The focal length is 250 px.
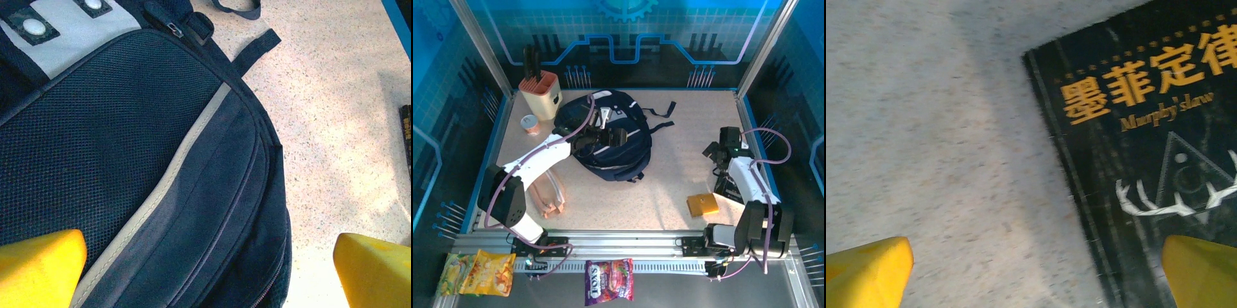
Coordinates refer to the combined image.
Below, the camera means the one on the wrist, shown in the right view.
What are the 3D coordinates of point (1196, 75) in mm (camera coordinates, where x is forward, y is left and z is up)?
(157, -103, 51)

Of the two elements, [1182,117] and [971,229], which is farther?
[971,229]

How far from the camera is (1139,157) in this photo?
160 millimetres

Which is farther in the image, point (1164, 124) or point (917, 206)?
point (917, 206)

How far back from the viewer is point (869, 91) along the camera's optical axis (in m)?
0.204

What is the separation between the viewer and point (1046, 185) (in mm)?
181

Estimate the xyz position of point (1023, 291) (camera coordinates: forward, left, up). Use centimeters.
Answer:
(18.0, 0.7, -9.7)

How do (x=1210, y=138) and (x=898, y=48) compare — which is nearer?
(x=1210, y=138)

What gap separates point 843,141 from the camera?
20.5 centimetres

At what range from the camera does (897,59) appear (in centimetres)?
20.2

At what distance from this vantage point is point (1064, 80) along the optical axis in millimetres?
169

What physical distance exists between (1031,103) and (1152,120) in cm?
8.3

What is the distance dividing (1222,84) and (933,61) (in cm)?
20.3

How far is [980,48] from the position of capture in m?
0.193

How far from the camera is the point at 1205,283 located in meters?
0.071

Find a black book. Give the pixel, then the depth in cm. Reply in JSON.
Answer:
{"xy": [1160, 160], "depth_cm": 15.8}

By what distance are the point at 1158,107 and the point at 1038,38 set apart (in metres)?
0.099

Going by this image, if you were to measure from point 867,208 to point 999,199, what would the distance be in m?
0.109
